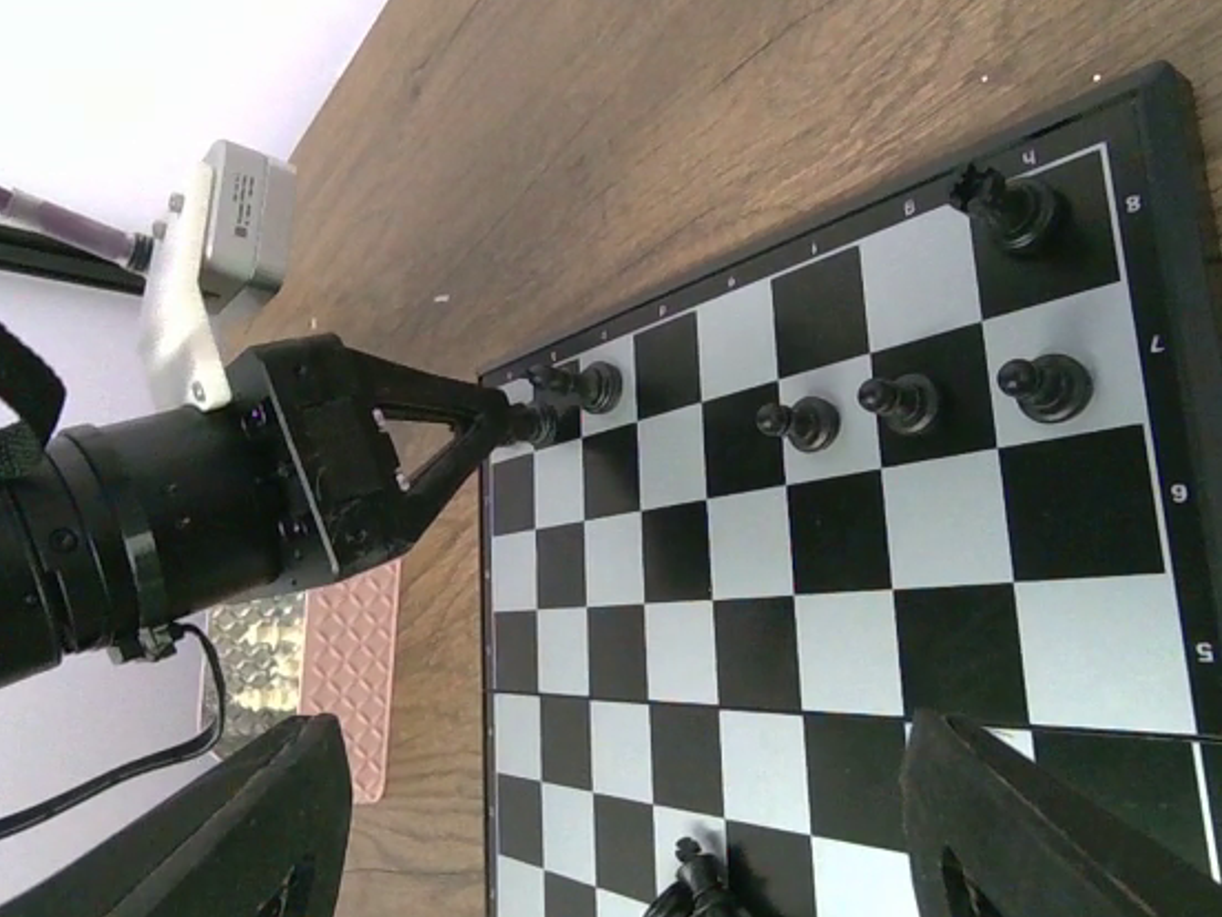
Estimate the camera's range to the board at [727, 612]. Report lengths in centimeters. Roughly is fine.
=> 26
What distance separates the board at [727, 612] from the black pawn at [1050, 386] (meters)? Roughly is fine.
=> 0.12
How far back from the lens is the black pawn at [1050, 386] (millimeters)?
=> 185
